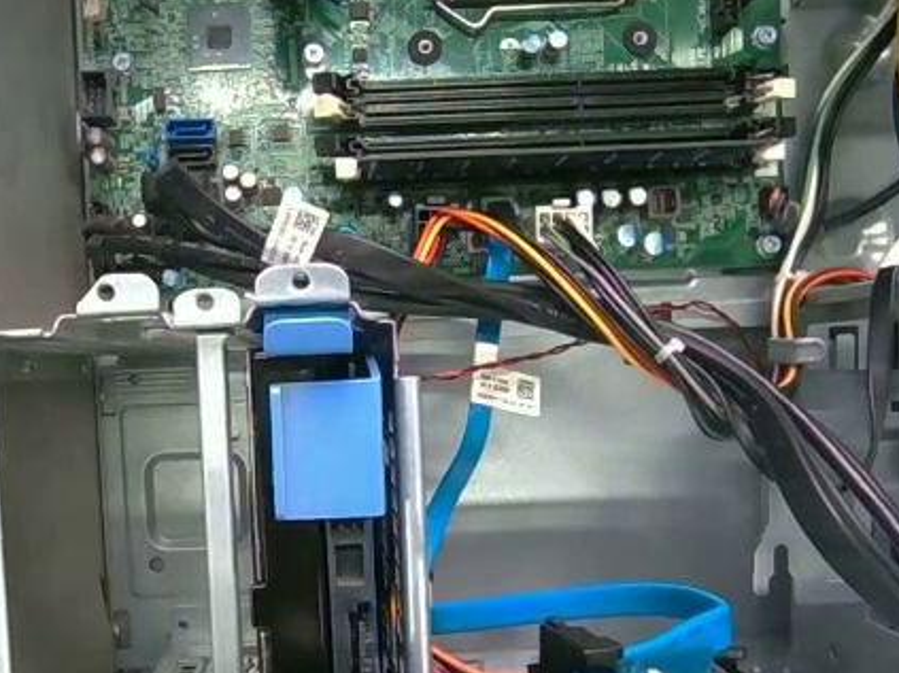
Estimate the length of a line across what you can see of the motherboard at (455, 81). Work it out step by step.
Actual span ≈ 23.7 cm
Edge pixels: (81, 81), (789, 81)
Span in pixels = 789 − 81 = 708 px
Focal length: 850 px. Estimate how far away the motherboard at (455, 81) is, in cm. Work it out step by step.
Distance = focal length × actual span ÷ span in pixels = 850 × 23.7 ÷ 708 = 28.5 cm
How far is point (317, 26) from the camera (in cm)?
29.3
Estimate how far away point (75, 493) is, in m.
0.28
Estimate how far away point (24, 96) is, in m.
0.23
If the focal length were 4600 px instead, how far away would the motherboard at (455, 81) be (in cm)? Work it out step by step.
Distance = focal length × actual span ÷ span in pixels = 4600 × 23.7 ÷ 708 = 154.0 cm
